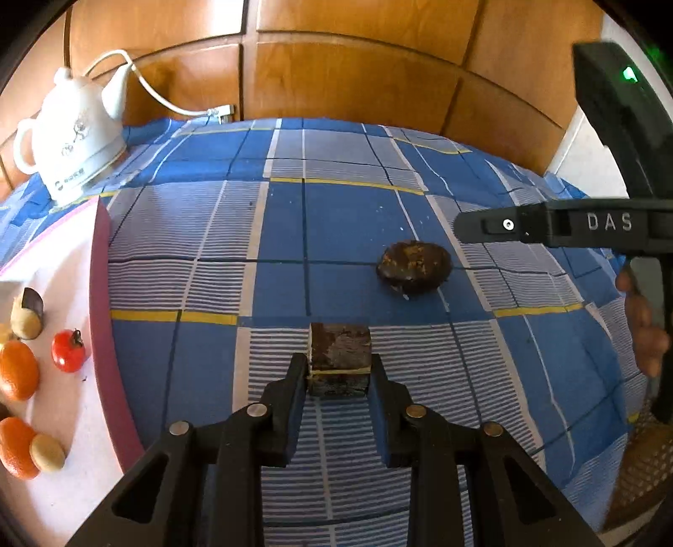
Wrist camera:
the point at x=313, y=298 camera range (cm) = 15.9
the point at x=217, y=446 distance from viewpoint (cm) = 6.2
the point at x=210, y=295 or the point at x=241, y=380 in front = point at x=241, y=380
distance from camera to the point at x=224, y=375 (cm) = 12.0
distance from camera to the point at x=255, y=180 (cm) = 22.8
camera depth of the point at x=474, y=176 (cm) = 32.7
direct distance the point at x=241, y=380–the point at x=313, y=298 (cm) = 6.6
